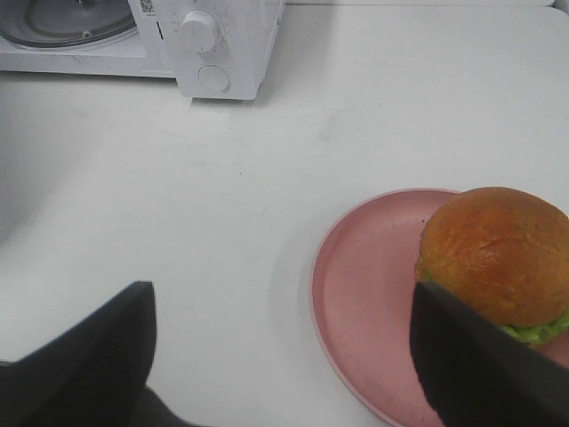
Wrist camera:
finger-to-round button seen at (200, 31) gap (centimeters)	38.5
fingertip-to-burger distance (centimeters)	21.3
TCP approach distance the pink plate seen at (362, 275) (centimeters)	23.0
